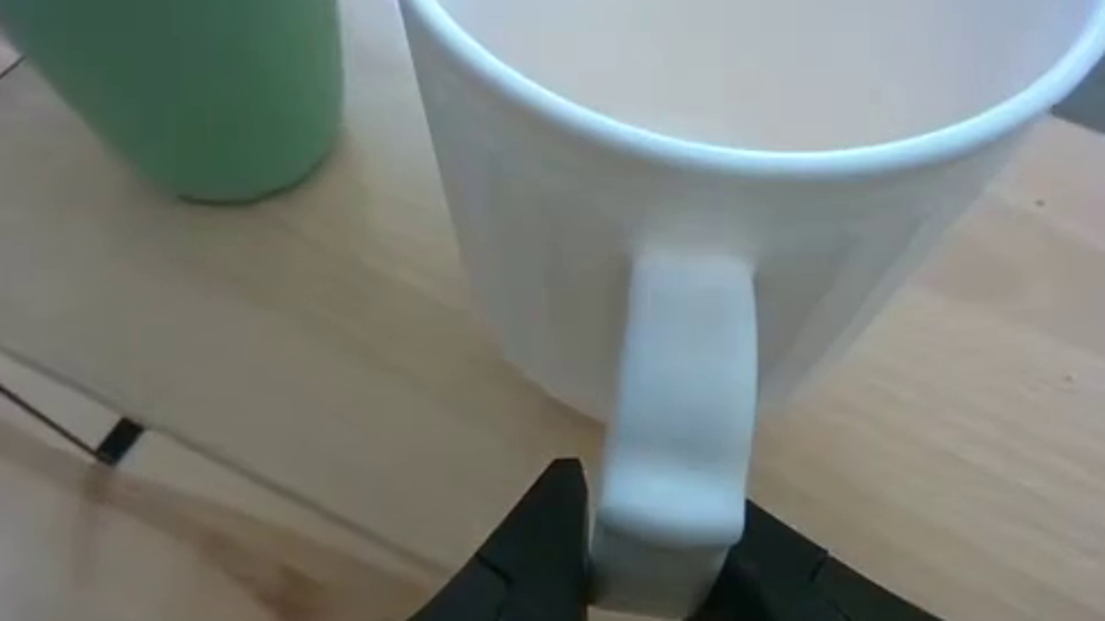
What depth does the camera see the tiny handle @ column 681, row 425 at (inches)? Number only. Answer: 2.9
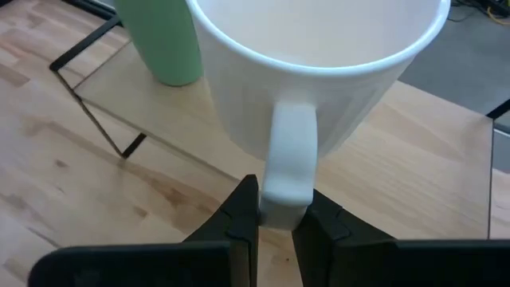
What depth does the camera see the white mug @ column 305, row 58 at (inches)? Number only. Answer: 5.4
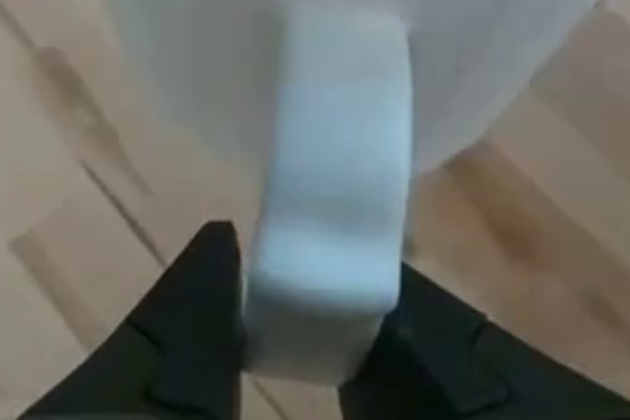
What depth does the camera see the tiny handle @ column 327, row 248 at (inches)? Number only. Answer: 2.9
